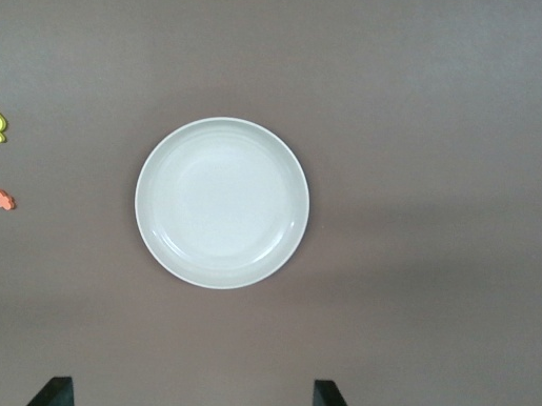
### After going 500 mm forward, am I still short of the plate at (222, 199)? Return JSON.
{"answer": false}

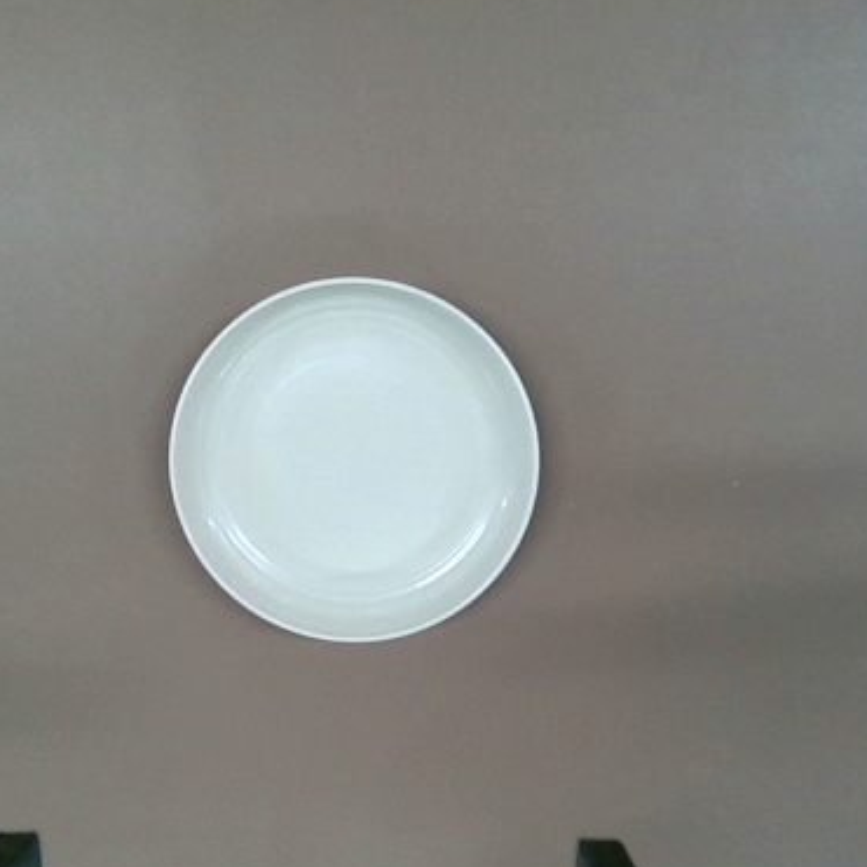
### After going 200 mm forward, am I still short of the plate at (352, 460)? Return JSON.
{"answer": true}

